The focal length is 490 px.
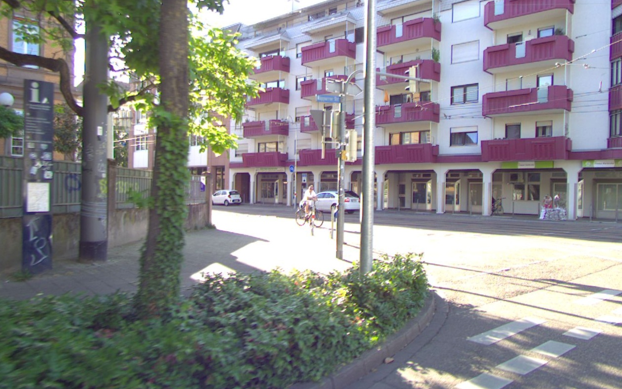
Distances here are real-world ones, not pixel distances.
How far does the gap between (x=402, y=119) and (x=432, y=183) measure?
6.96 meters

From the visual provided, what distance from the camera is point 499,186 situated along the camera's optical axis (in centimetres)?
3619

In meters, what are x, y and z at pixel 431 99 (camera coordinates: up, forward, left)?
(6.19, 33.68, -8.12)

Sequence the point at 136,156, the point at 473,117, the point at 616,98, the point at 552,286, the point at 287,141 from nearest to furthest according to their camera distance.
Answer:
the point at 552,286
the point at 616,98
the point at 473,117
the point at 287,141
the point at 136,156

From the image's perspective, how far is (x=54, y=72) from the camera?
32.3ft

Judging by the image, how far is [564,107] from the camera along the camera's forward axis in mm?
29411

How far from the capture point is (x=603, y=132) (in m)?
28.5

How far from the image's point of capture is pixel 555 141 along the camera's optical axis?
2875 cm

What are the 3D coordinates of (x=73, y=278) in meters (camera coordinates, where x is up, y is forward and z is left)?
(-1.21, 7.19, 3.55)

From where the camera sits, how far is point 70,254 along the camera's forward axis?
8939 mm

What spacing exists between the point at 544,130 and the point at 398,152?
9.55 metres

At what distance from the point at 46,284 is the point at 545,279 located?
812 cm

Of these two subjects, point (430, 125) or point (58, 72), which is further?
point (430, 125)

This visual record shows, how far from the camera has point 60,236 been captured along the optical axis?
8654 mm

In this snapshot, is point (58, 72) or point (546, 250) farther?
point (546, 250)

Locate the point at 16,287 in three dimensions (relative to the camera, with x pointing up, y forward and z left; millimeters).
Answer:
(-1237, 6651, 4099)

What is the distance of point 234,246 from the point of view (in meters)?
11.6

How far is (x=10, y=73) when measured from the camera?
74.8ft

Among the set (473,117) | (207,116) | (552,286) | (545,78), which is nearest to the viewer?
(552,286)

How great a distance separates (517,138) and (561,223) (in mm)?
7427

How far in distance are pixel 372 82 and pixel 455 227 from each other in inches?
599

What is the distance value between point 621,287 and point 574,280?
0.74m

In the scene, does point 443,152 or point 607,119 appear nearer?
point 607,119
